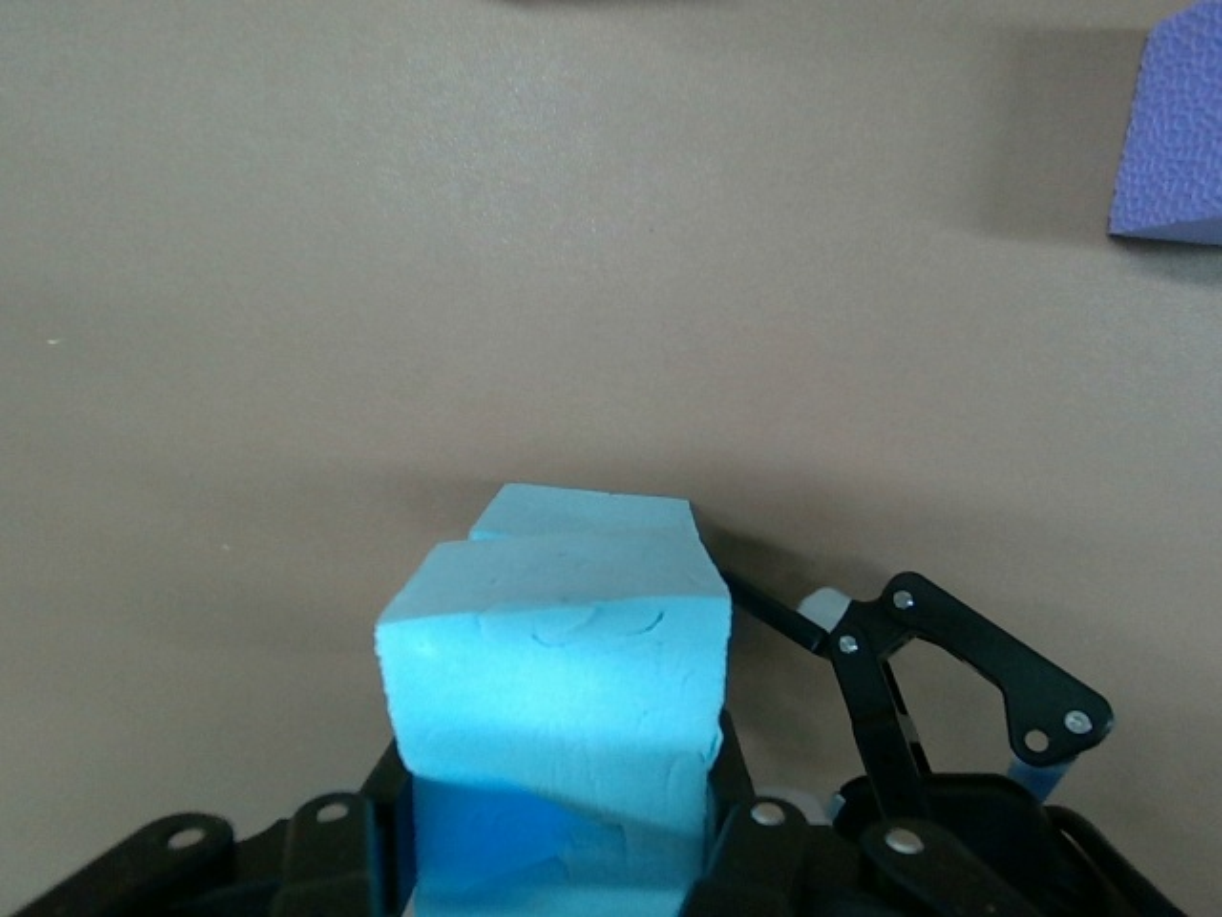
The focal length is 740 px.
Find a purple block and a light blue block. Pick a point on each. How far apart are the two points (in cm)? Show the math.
Purple block: at (1169, 182), depth ≈ 20.4 cm
Light blue block: at (524, 511), depth ≈ 22.3 cm
Offset in the image plane ≈ 20.4 cm
Depth offset = 22.3 - 20.4 = 1.9 cm
Total distance = √(offset in the image plane² + depth offset²) = √(20.4² + 1.9²) = 20.5 cm
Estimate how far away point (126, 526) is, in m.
0.256
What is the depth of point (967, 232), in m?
0.230
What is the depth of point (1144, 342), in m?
0.235
